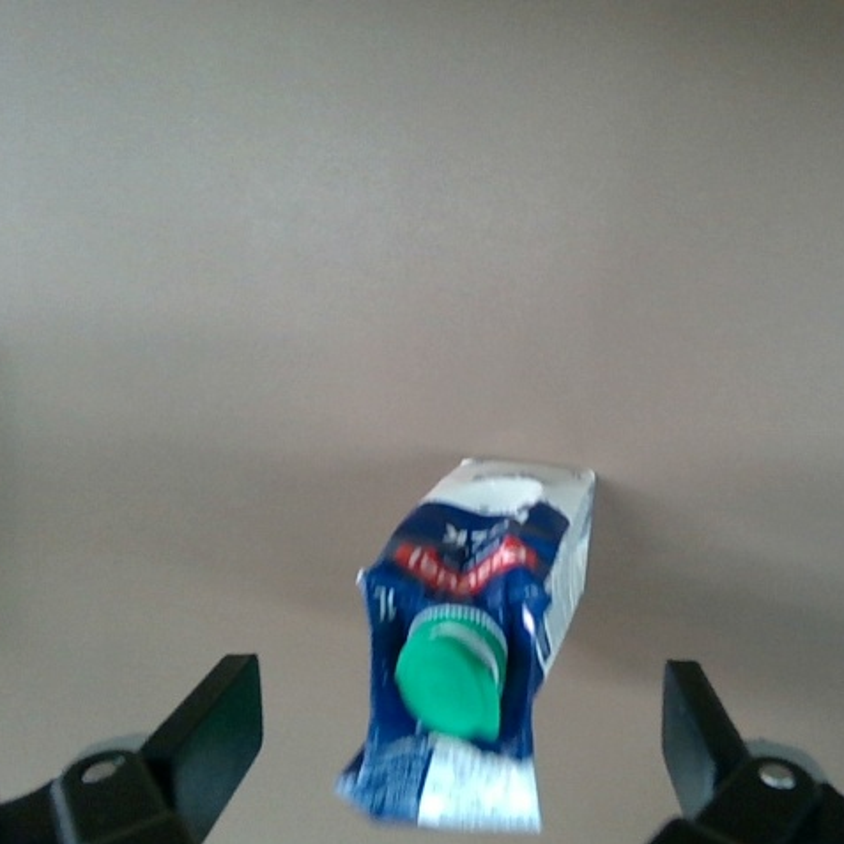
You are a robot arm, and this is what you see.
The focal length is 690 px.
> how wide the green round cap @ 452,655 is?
Approx. 3.0 centimeters
